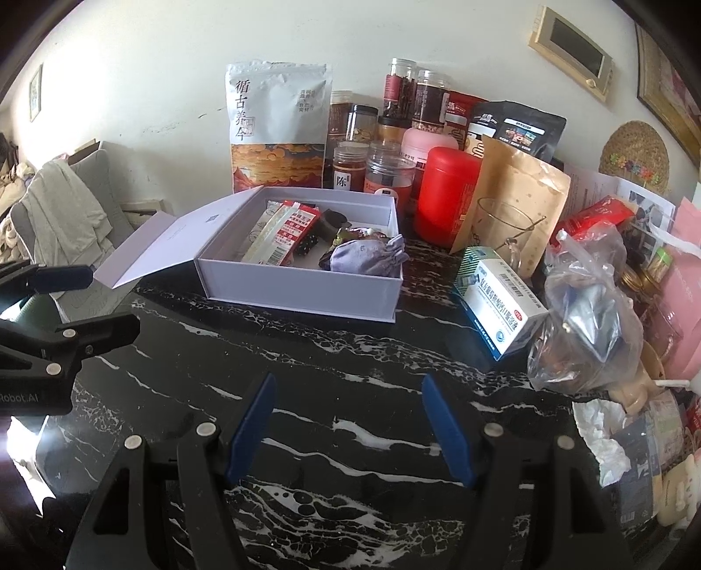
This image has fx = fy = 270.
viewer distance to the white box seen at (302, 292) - 28.1 cm
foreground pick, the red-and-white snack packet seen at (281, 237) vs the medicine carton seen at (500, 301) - the medicine carton
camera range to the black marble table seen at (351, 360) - 26.0 cm
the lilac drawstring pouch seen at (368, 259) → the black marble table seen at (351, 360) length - 9.9 cm
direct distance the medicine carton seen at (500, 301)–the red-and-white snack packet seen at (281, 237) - 27.0 cm
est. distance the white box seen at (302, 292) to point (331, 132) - 42.2 cm
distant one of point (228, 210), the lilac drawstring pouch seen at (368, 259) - point (228, 210)
